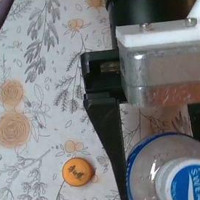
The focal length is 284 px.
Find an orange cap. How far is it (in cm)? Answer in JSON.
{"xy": [78, 172], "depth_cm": 28.6}
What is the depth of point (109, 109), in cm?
17.1
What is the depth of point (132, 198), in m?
0.175
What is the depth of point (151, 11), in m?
0.178
